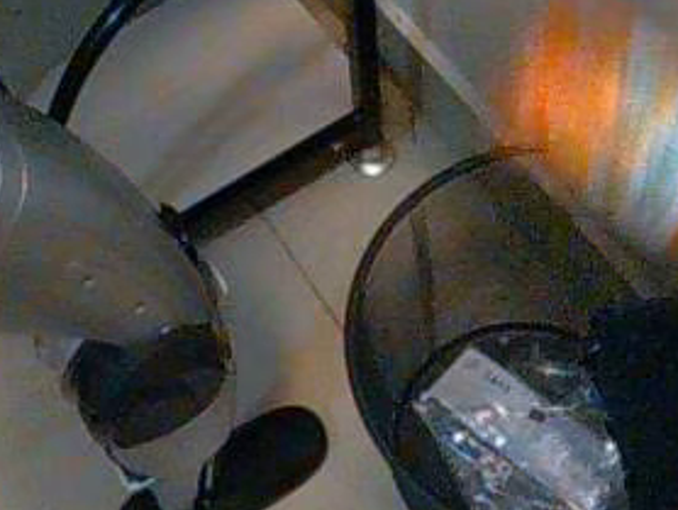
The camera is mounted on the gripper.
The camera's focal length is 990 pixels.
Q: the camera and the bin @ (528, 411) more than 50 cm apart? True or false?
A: True
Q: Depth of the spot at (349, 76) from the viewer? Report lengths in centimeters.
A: 91.0 cm
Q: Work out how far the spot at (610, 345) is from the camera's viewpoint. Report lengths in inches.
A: 4.0 in
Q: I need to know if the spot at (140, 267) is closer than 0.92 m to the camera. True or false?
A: True
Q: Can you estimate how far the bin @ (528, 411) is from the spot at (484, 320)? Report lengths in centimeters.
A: 7.9 cm
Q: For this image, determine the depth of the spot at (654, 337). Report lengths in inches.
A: 3.8 in
